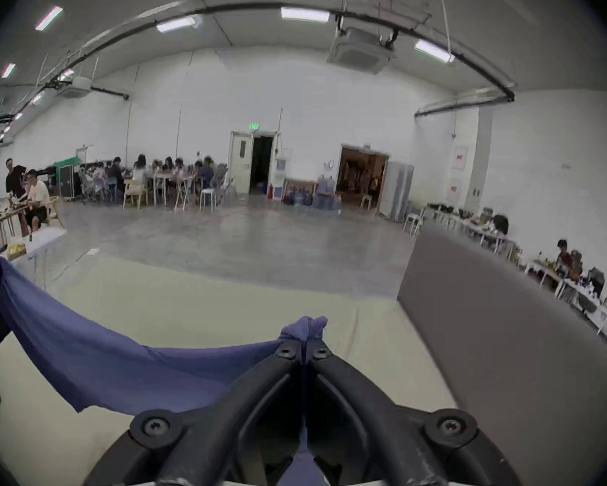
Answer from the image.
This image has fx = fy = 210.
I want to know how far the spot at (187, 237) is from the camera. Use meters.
roughly 2.836 meters
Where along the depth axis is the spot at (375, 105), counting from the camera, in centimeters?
roughly 569.2 centimeters
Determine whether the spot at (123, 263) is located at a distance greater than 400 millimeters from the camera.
yes
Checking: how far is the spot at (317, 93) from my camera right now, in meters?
roughly 5.557 meters
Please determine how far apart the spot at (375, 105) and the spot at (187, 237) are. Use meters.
roughly 6.619 meters
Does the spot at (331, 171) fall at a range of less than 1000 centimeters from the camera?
yes
